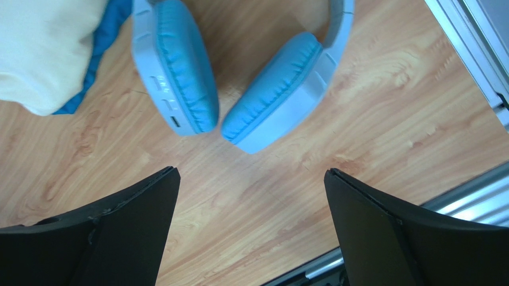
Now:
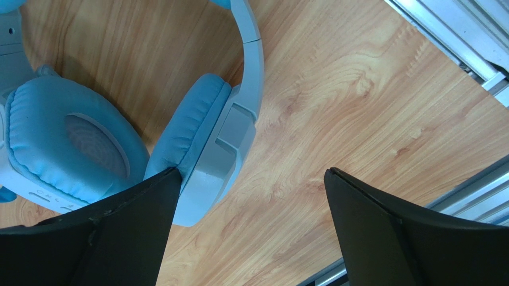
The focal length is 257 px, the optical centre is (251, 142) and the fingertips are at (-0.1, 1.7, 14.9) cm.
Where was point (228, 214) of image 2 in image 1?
[255, 175]
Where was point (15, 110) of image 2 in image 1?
[165, 12]
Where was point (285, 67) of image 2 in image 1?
[349, 49]
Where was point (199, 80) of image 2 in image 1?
[297, 36]
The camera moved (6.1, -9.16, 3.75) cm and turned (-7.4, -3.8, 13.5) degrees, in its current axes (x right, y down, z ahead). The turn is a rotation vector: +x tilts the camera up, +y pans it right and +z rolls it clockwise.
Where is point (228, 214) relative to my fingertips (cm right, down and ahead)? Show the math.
Match in image 1: (255, 175)
Lens distortion: small
Corrected for the turn = (255, 175) rotated by (7.4, 3.8, -13.5) degrees = (276, 138)
Parallax in y = 138 - 214 = -76 px
Pixels from centre = 138 - 142 = -4 px
Depth = (focal length * move down - pixels from centre * move ahead) / parallax = (257 * (-9.16) - (-4) * 3.75) / (-76) = (-2354.12 - (-15)) / (-76) = -2339.12 / (-76) = 30.8 cm
Right of the camera = (x - centre x) * depth / focal length = (228 - 251) * 30.8 / 257 = -2.8 cm
Down from the camera = (y - centre y) * depth / focal length = (214 - 142) * 30.8 / 257 = 8.6 cm
From the fingertips = (right, down, depth) - fingertips = (-2.8, 8.6, 30.8) - (-0.1, 1.7, 14.9) = (-2.7, 6.9, 15.9) cm
Between the fingers? no
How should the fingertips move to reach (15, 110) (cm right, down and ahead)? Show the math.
Match in image 1: (165, 12)
Lens distortion: small
Corrected for the turn = (165, 12) rotated by (7.4, 3.8, -13.5) degrees = (145, -5)
Parallax in x = 145 - 15 = 130 px
Pixels from centre = 145 - 251 = -106 px
Depth = (focal length * move right - pixels from centre * move ahead) / parallax = (257 * 6.1 - (-106) * 3.75) / 130 = (1567.7 - (-397.5)) / 130 = 1965.2 / 130 = 15.1 cm
Right of the camera = (x - centre x) * depth / focal length = (15 - 251) * 15.1 / 257 = -13.9 cm
Down from the camera = (y - centre y) * depth / focal length = (110 - 142) * 15.1 / 257 = -1.9 cm
From the fingertips = (right, down, depth) - fingertips = (-13.9, -1.9, 15.1) - (-0.1, 1.7, 14.9) = (-13.8, -3.6, 0.2) cm
Between the fingers? no
